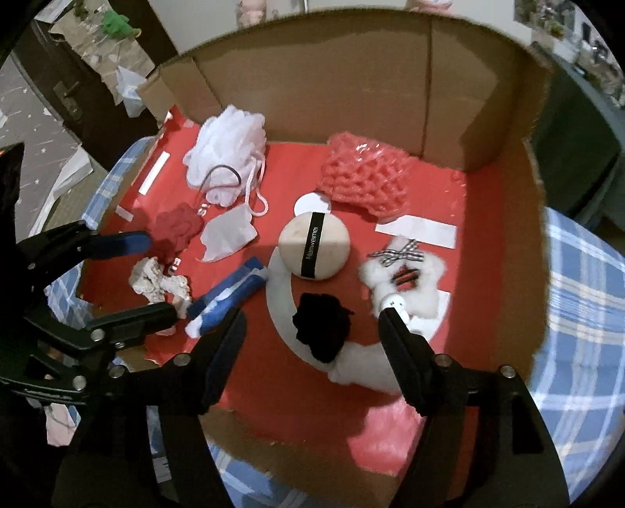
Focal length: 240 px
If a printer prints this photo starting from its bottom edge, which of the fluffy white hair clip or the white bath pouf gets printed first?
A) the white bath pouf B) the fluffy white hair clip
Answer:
B)
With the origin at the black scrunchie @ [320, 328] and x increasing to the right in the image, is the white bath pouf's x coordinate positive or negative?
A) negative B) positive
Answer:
A)
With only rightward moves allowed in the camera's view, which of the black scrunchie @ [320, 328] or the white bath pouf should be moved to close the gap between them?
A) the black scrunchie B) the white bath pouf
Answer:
B)
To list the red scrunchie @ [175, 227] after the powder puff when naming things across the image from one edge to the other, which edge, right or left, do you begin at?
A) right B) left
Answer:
A)
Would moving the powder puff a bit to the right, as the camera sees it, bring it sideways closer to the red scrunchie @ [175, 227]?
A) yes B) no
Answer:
B)
